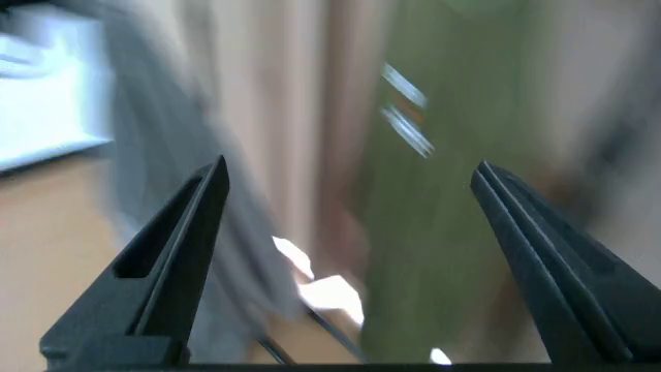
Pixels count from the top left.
The camera's distance to pixel 336,95 comes out to 0.687 metres.
